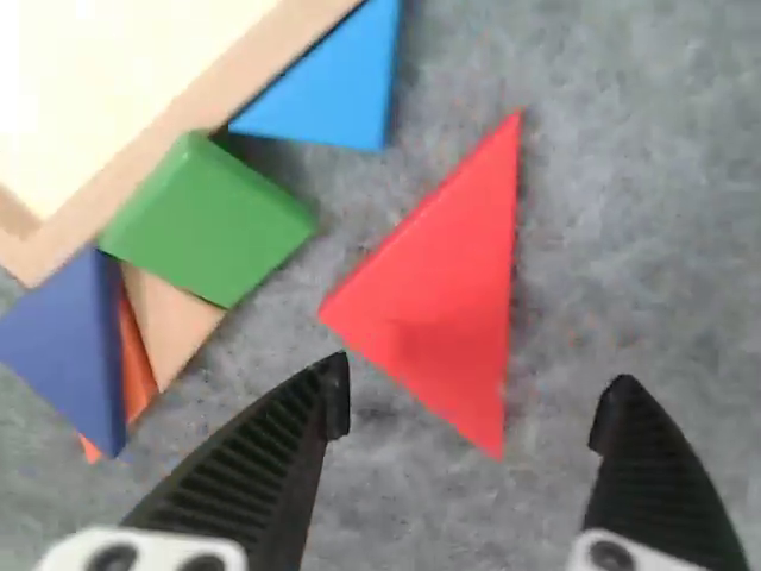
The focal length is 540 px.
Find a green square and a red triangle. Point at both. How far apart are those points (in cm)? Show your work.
Green square: at (202, 219), depth: about 12.4 cm
Red triangle: at (445, 299), depth: about 13.9 cm
Gap in the image plane: about 6.1 cm
Depth gap = 13.9 - 12.4 = 1.5 cm
Distance = sqrt(gap in the image plane^2 + depth gap^2) = sqrt(6.1^2 + 1.5^2) = 6.3 cm
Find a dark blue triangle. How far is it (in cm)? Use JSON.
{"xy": [61, 339], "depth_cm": 14.0}
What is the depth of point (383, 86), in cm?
11.5
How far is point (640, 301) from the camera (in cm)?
14.4
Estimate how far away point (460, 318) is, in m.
0.141
